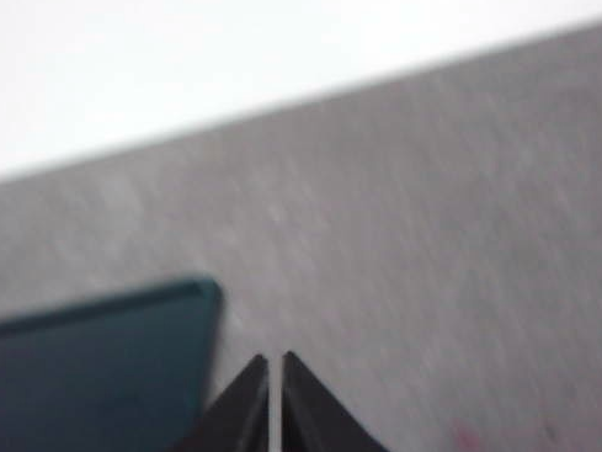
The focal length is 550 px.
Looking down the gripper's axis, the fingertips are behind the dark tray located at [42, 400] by 190 millimeters.
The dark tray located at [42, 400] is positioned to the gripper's left.
